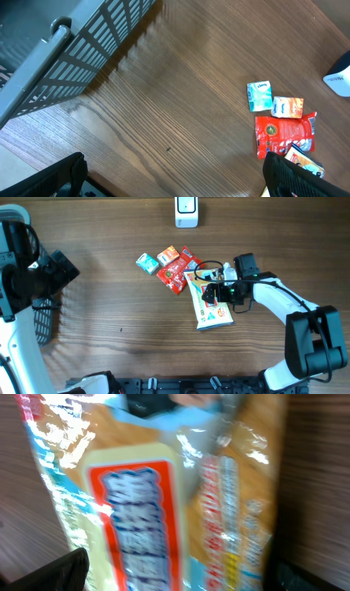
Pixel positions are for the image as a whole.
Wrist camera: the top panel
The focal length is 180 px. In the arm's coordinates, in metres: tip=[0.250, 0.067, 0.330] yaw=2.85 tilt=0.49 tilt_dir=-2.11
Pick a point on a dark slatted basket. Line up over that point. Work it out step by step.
Dark slatted basket: pixel (82, 61)
Where the gripper would land: (157, 114)
Gap right in the picture ≈ -0.112 m
Gap up in the picture ≈ 0.091 m
Picture right, in the arm's axes = (cos(yaw), sin(yaw)) = (cos(2.85), sin(2.85)) = (-0.958, 0.287)
Picture up, in the arm's axes = (-sin(yaw), cos(yaw)) = (-0.287, -0.958)
Move = gap right * picture right + gap up * picture up = -0.112 * (-0.958, 0.287) + 0.091 * (-0.287, -0.958) = (0.081, -0.119) m
New position = tip + move = (0.250, 0.067) + (0.081, -0.119) = (0.331, -0.052) m
Distance to move = sqrt(0.081^2 + (-0.119)^2) = 0.144 m
Lined up already (within 0.02 m)? 0.144 >= 0.02, so no
